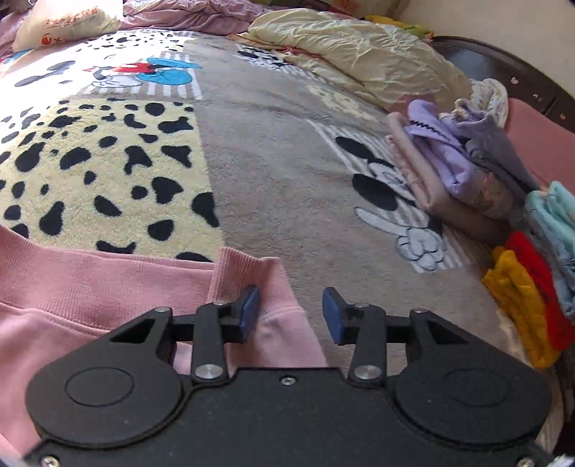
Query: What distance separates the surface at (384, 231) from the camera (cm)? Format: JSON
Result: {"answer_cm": 27}
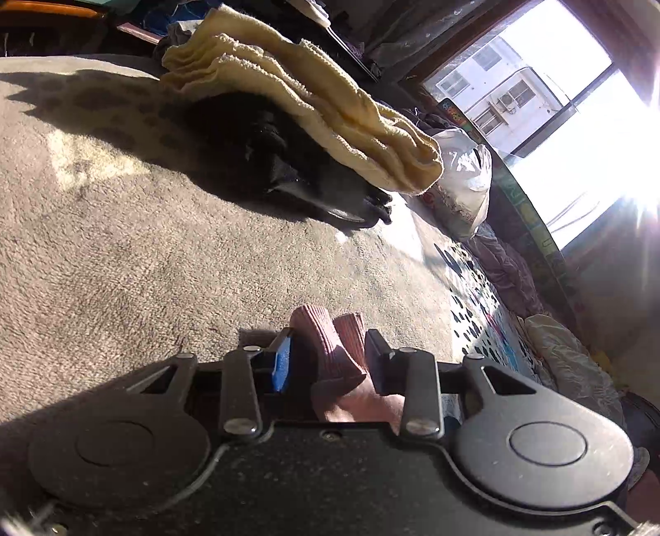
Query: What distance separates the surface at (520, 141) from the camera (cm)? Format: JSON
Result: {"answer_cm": 144}
